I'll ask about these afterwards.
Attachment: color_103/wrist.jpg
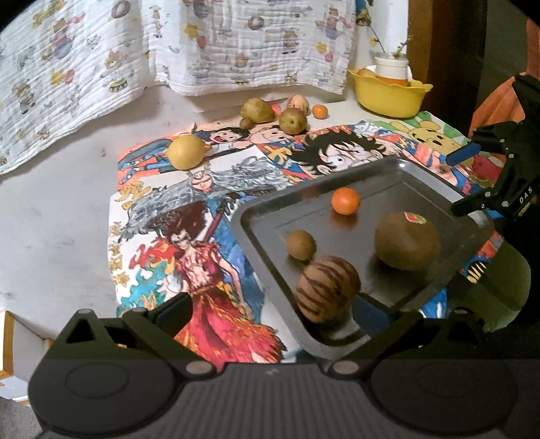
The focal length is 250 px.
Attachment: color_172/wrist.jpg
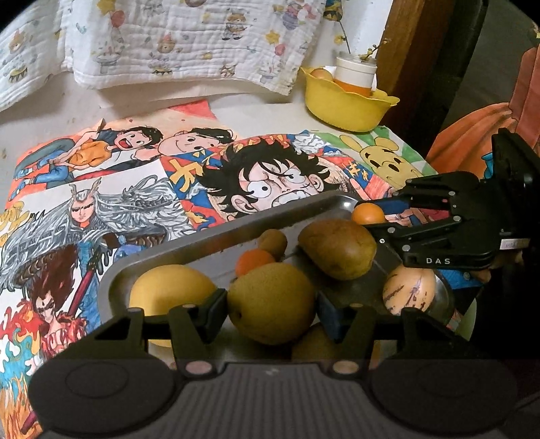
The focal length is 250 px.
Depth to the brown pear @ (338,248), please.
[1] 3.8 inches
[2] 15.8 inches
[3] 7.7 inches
3
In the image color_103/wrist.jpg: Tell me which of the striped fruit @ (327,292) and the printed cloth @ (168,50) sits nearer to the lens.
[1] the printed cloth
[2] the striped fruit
2
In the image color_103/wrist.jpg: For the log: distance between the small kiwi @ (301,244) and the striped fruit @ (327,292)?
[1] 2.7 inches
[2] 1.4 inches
1
